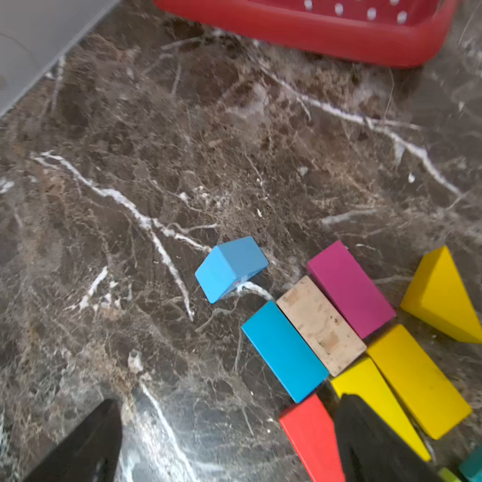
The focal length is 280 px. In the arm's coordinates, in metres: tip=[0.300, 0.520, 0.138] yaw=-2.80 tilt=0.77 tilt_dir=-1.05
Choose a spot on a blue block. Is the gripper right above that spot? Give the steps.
Blue block: at (300, 372)
Where the gripper would land: (259, 372)
Gap right in the image ~ 0.029 m
Gap up in the image ~ 0.003 m
Image right, in the arm's axes = (cos(yaw), sin(yaw)) = (cos(-2.80), sin(-2.80)) = (-0.942, -0.335)
Image up, in the arm's axes = (-sin(yaw), cos(yaw)) = (0.335, -0.942)
Move = gap right * image right + gap up * image up = 0.029 * (-0.942, -0.335) + 0.003 * (0.335, -0.942) = (-0.026, -0.013) m
Goal = tip + move = (0.300, 0.520) + (-0.026, -0.013) = (0.274, 0.507) m
Distance to move = sqrt((-0.026)**2 + (-0.013)**2) = 0.029 m
Lined up (within 0.02 m)? 0.029 >= 0.02, so no
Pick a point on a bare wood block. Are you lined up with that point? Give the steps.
Bare wood block: at (331, 338)
Where the gripper would land: (259, 372)
Gap right in the image ~ 0.050 m
Gap up in the image ~ 0.022 m
Image right, in the arm's axes = (cos(yaw), sin(yaw)) = (cos(-2.80), sin(-2.80)) = (-0.942, -0.335)
Image up, in the arm's axes = (-sin(yaw), cos(yaw)) = (0.335, -0.942)
Move = gap right * image right + gap up * image up = 0.050 * (-0.942, -0.335) + 0.022 * (0.335, -0.942) = (-0.040, -0.037) m
Goal = tip + move = (0.300, 0.520) + (-0.040, -0.037) = (0.260, 0.483) m
Distance to move = sqrt((-0.040)**2 + (-0.037)**2) = 0.054 m
Lined up (within 0.02 m)? 0.054 >= 0.02, so no
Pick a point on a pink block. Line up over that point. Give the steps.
Pink block: at (334, 268)
Where the gripper would land: (259, 372)
Gap right in the image ~ 0.056 m
Gap up in the image ~ 0.068 m
Image right, in the arm's axes = (cos(yaw), sin(yaw)) = (cos(-2.80), sin(-2.80)) = (-0.942, -0.335)
Image up, in the arm's axes = (-sin(yaw), cos(yaw)) = (0.335, -0.942)
Move = gap right * image right + gap up * image up = 0.056 * (-0.942, -0.335) + 0.068 * (0.335, -0.942) = (-0.030, -0.083) m
Goal = tip + move = (0.300, 0.520) + (-0.030, -0.083) = (0.270, 0.437) m
Distance to move = sqrt((-0.030)**2 + (-0.083)**2) = 0.088 m
Lined up to begin with (within 0.02 m)? 0.088 >= 0.02, so no
